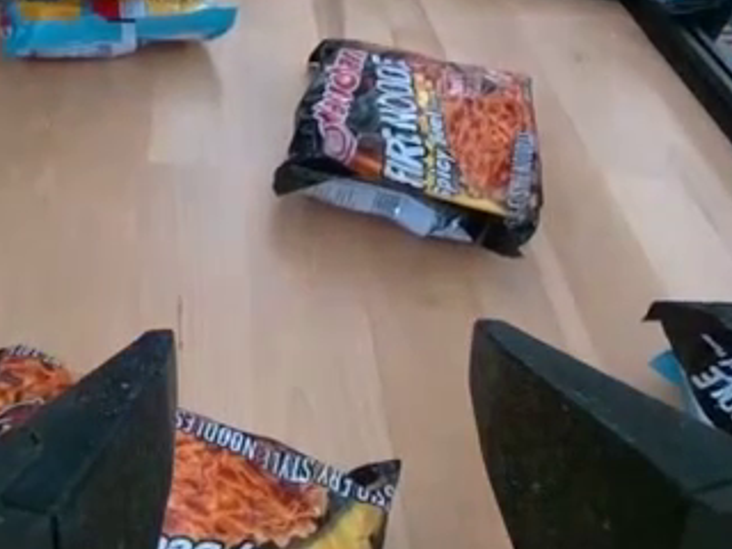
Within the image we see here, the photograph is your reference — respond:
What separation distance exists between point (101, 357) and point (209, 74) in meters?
0.190

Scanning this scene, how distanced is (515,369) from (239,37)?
0.363m

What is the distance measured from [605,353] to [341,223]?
118mm

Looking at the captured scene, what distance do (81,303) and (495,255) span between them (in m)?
0.178

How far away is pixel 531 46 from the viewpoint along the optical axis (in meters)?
0.489

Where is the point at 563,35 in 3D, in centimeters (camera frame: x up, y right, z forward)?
(15.8, 12.8, 51.3)

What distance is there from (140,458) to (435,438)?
0.631 ft

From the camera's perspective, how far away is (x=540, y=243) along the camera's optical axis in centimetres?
35.5

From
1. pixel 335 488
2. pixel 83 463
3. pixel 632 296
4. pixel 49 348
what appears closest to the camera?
pixel 83 463

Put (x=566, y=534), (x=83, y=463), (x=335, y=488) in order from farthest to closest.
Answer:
(x=335, y=488) → (x=566, y=534) → (x=83, y=463)

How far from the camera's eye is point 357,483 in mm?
218

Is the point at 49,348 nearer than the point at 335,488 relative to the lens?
No

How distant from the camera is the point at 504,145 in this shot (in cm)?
34.6

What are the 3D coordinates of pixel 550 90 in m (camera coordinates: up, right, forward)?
(0.108, 0.105, 0.457)

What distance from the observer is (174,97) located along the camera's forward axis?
14.30 inches

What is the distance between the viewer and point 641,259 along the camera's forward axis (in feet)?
1.197

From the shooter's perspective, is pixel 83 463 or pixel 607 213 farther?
pixel 607 213

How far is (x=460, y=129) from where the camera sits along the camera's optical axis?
34.7 centimetres

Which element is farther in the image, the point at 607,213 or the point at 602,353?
the point at 607,213

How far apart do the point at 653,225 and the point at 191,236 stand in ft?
0.740

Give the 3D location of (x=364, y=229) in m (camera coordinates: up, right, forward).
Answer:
(0.020, -0.002, 0.330)

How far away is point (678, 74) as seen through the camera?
0.508m

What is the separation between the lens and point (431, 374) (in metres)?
0.283
